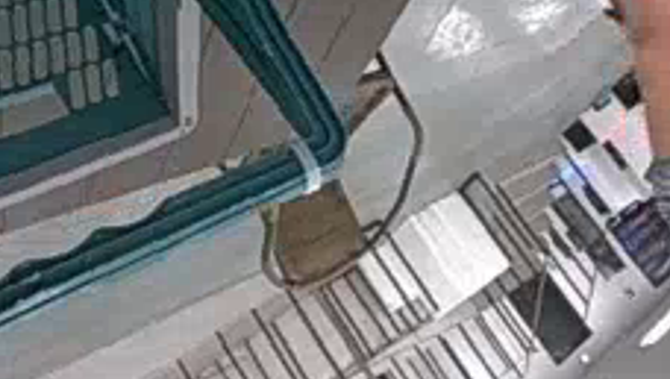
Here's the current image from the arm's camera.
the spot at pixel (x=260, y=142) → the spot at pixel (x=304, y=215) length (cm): 108
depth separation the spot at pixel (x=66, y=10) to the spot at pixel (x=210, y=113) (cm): 34
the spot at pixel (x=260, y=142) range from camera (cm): 85
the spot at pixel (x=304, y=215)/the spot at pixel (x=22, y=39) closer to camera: spot at pixel (x=22, y=39)
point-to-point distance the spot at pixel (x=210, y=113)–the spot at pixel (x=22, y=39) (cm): 35
